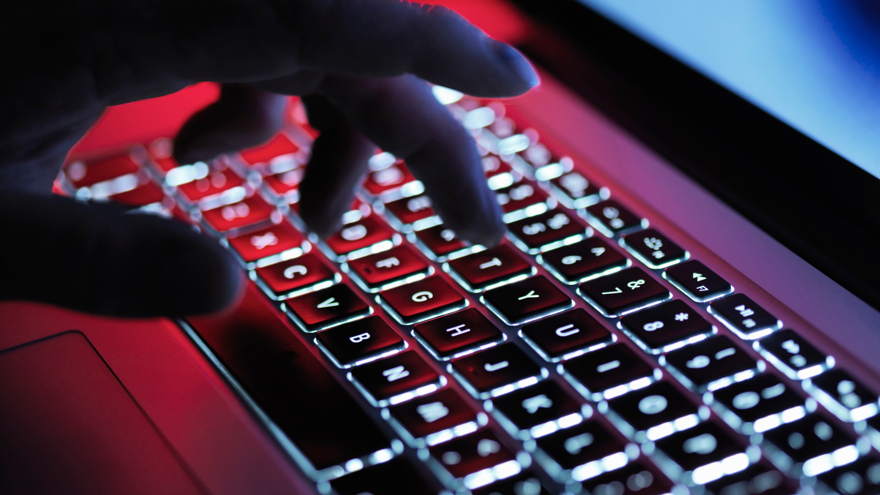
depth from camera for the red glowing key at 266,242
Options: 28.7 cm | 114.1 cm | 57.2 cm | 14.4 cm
28.7 cm
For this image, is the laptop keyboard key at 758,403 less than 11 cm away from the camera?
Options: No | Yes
No
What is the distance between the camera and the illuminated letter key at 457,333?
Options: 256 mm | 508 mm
256 mm
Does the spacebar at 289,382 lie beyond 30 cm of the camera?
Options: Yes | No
No
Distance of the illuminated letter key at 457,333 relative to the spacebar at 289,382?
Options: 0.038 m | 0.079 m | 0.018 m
0.038 m
